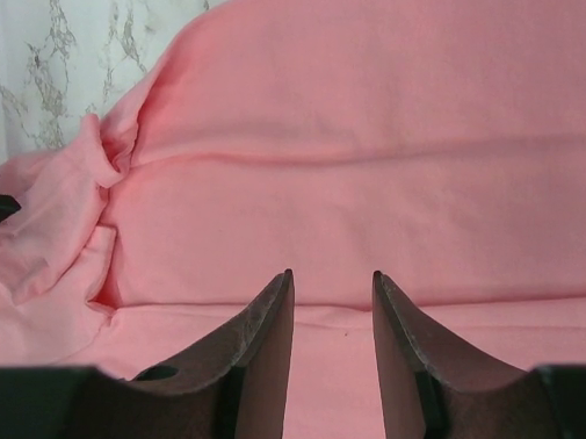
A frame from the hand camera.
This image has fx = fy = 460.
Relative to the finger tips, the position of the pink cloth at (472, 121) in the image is higher.
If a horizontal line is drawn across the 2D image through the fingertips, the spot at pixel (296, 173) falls above it.
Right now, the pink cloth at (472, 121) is 4.3 inches from the gripper tips.
